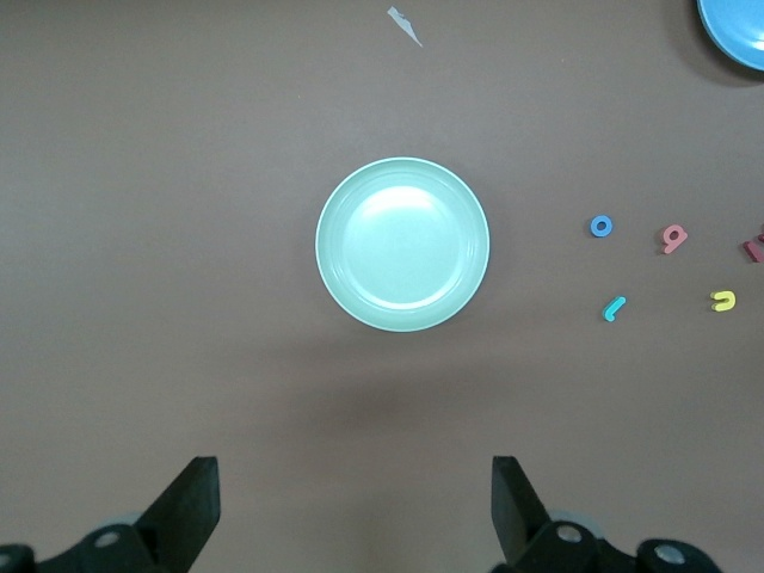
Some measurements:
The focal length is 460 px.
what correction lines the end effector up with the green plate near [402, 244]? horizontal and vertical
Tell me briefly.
Just 1 in to the right and 3 in up.
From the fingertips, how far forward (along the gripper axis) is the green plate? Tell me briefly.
Close to 15 in.
